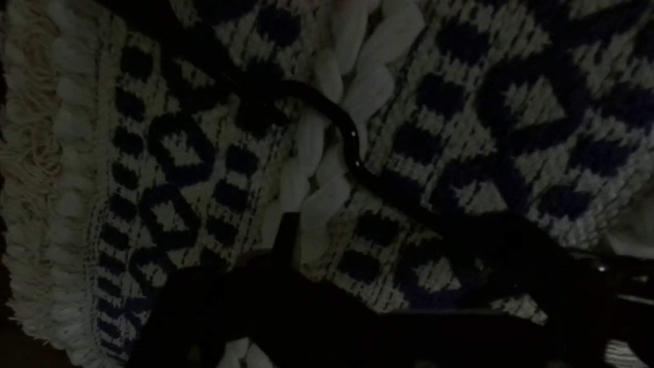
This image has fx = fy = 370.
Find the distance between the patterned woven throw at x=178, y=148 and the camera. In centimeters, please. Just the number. 18.9
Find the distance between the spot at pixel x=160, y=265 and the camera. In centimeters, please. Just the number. 22.1
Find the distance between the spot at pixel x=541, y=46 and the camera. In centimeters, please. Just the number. 13.7
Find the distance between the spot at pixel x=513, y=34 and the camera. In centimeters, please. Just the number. 13.8
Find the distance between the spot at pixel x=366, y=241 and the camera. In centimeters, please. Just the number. 17.0
